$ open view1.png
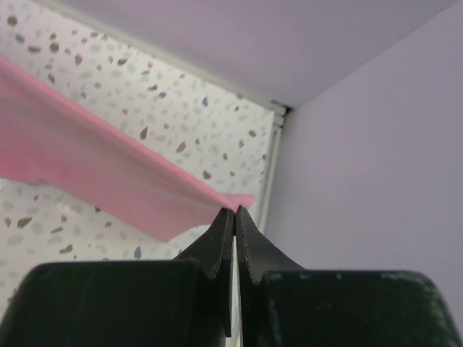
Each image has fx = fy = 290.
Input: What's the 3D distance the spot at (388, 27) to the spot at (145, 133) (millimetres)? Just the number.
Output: 450
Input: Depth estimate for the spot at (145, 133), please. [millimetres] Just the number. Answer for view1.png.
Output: 538
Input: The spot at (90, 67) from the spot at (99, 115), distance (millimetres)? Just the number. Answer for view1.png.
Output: 95
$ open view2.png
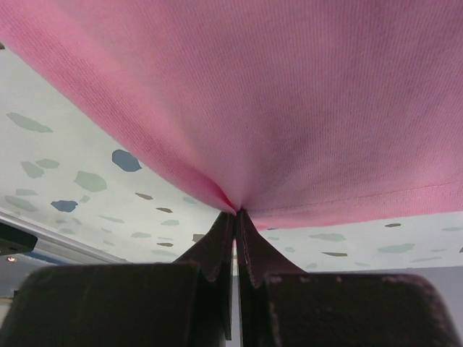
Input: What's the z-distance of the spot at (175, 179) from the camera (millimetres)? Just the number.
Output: 120
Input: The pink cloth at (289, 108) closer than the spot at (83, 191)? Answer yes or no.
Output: yes
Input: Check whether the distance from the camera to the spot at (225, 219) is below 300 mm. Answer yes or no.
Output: yes
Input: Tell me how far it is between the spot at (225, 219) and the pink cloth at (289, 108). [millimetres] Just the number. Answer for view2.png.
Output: 56
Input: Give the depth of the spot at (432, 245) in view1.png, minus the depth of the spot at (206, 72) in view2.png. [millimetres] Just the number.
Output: 244
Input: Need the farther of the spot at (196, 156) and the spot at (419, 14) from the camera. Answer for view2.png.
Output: spot at (196, 156)
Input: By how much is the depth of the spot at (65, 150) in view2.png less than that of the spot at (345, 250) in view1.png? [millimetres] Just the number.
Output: 319
